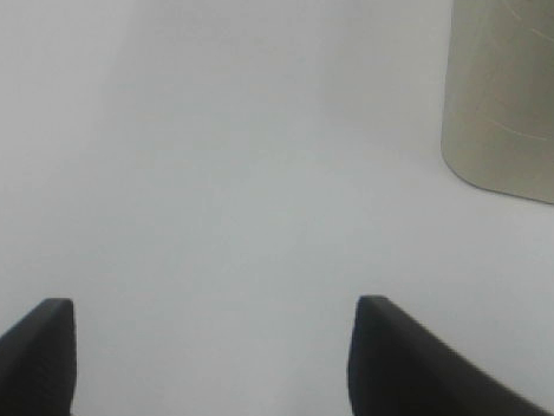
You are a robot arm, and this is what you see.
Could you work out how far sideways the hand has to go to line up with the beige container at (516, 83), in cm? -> 16.0 cm right
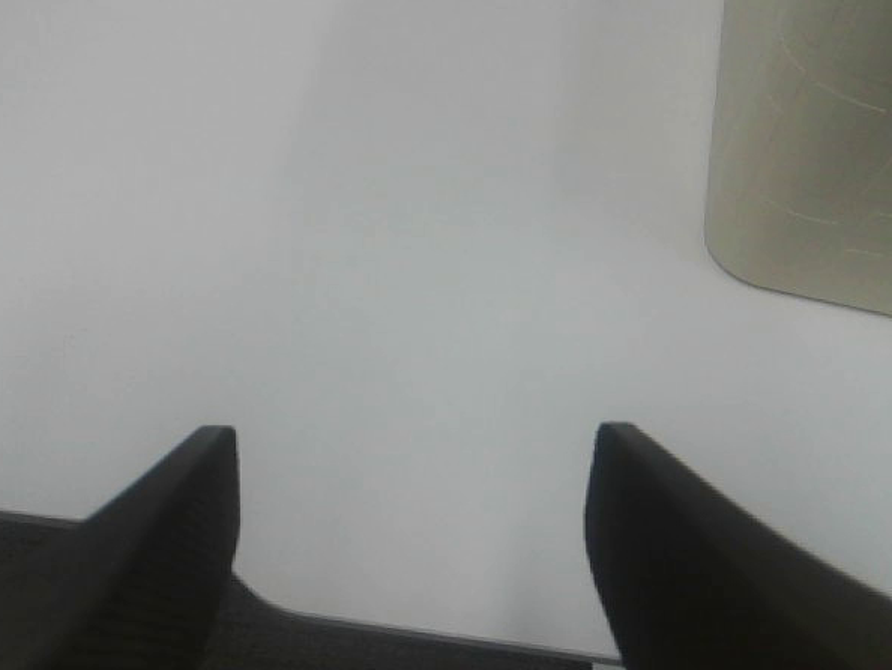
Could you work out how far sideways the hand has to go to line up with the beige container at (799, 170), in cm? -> 16.4 cm right
